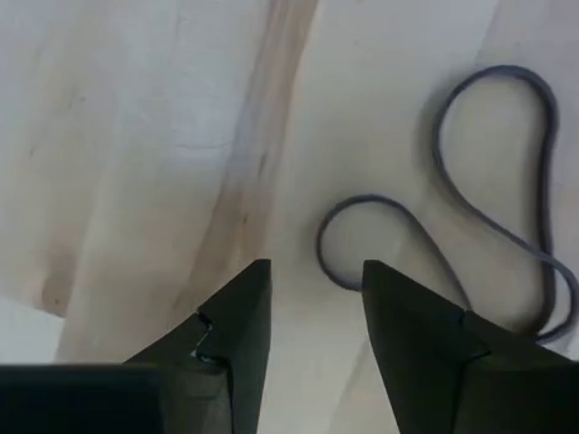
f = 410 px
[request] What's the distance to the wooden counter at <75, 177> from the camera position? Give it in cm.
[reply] 11.8
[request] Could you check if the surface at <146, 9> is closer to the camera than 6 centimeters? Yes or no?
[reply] No
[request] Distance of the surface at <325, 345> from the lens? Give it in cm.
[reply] 12.2
